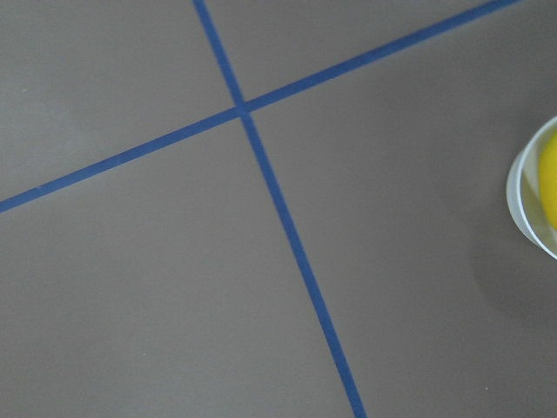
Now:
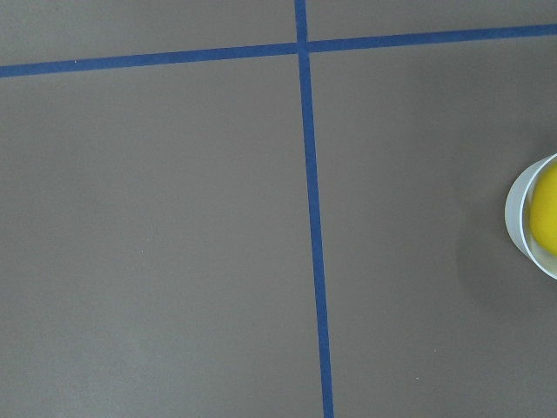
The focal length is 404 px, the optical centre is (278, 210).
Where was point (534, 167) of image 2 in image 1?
[521, 153]
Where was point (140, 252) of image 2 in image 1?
[139, 357]
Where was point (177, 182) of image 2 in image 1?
[157, 276]
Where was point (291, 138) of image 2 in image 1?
[257, 200]
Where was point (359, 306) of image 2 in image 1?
[383, 356]
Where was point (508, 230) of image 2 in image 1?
[519, 228]
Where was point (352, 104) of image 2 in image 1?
[308, 148]
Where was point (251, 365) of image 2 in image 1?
out of view
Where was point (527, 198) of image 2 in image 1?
[529, 186]
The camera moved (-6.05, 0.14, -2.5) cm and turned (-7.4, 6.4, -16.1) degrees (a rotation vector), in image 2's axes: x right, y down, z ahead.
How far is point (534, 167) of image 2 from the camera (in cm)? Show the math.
Match in image 1: (521, 153)
Lens distortion: small
Without the rotation = (521, 153) rotated by (7.4, -6.4, 16.1) degrees = (480, 166)
Parallax in x = 480 - 534 = -54 px
Pixels from centre = 480 - 278 = 202 px
Depth = (focal length * move right - pixels from centre * move ahead) / parallax = (404 * (-6.05) - 202 * (-2.5)) / (-54) = (-2444.2 - (-505)) / (-54) = -1939.2 / (-54) = 35.9 cm
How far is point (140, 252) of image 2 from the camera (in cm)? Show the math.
Match in image 1: (139, 357)
Lens distortion: small
Without the rotation = (139, 357) rotated by (7.4, -6.4, 16.1) degrees = (63, 256)
Parallax in x = 63 - 140 = -77 px
Pixels from centre = 63 - 278 = -215 px
Depth = (focal length * move right - pixels from centre * move ahead) / parallax = (404 * (-6.05) - (-215) * (-2.5)) / (-77) = (-2444.2 - 537.5) / (-77) = -2981.7 / (-77) = 38.7 cm
